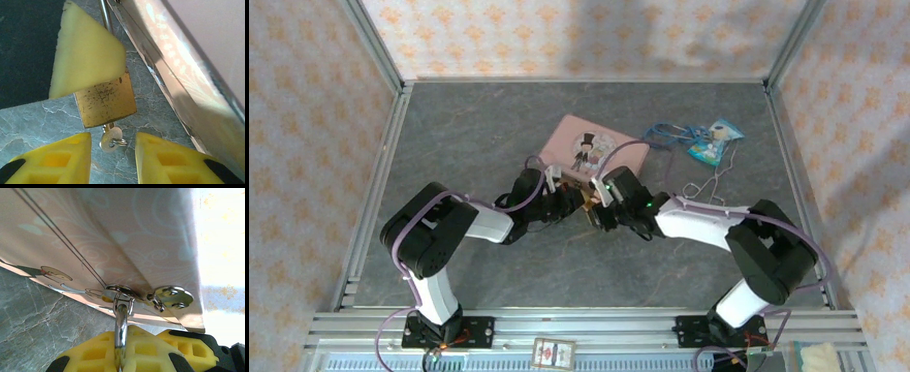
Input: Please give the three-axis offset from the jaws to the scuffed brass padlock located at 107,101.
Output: 0.3 centimeters to the left, 2.2 centimeters up and 0.5 centimeters forward
